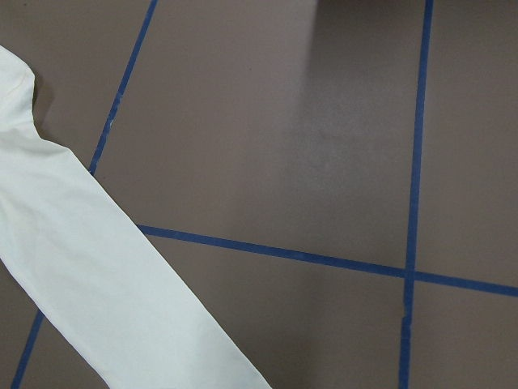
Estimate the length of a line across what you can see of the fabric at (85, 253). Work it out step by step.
Physical span ~ 14.3 cm
Edges: (30, 296), (130, 220)
Span in pixels = sqrt((130 - 30)**2 + (296 - 220)**2) = 126 px
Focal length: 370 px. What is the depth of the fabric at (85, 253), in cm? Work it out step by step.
Distance = focal length * physical span / span in pixels = 370 * 14.3 / 126 = 42.0 cm
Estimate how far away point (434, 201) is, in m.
0.429
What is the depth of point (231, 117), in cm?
49.1
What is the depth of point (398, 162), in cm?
44.8
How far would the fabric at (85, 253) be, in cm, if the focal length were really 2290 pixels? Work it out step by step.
Distance = focal length * physical span / span in pixels = 2290 * 14.3 / 126 = 259.9 cm
